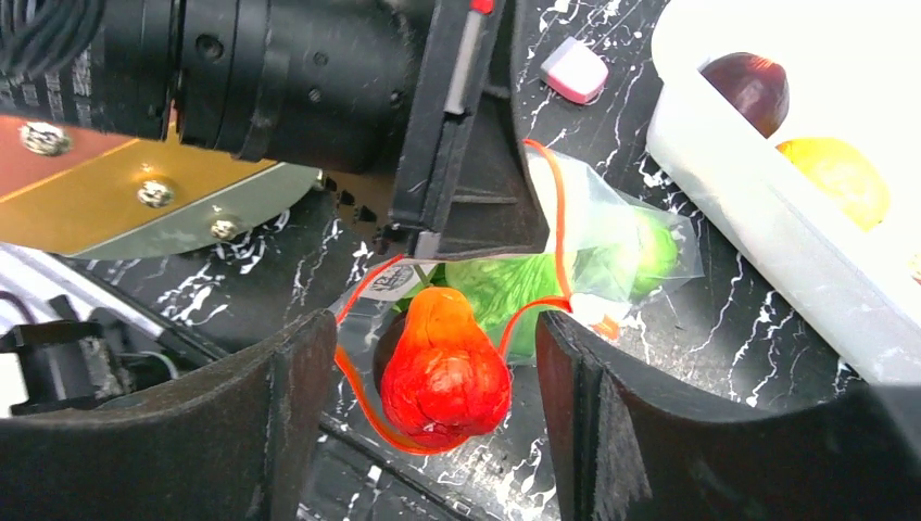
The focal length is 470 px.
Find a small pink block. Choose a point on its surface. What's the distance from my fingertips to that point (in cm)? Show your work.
Where the fingertips would meet: at (434, 319), depth ≈ 14.9 cm
Small pink block: at (573, 70), depth ≈ 42.2 cm
Forward = object depth - fingertip depth = 42.2 - 14.9 = 27.3 cm
Right of the fingertips ≈ 11.0 cm
Down from the fingertips ≈ -19.3 cm
Straight-line distance = √(forward² + right² + down²) = √(27.3² + 11.0² + (-19.3)²) = 35.2 cm
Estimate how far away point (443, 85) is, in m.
0.133
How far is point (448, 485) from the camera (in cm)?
38.3
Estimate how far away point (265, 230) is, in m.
0.447
